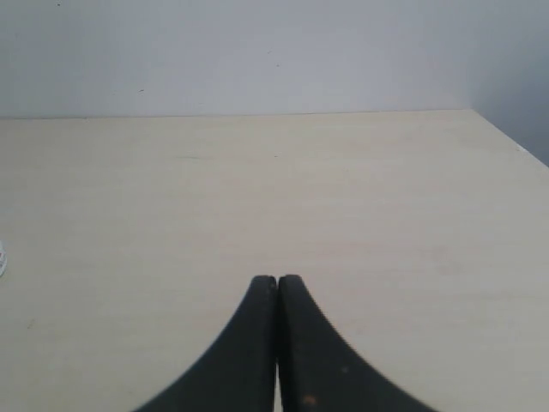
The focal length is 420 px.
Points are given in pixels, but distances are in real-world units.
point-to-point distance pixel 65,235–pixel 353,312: 283 mm
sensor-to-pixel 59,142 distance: 586 mm
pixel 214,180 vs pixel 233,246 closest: pixel 233,246
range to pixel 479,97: 684 mm
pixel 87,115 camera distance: 666 mm
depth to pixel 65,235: 416 mm
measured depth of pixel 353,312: 339 mm
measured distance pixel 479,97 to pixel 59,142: 637 mm
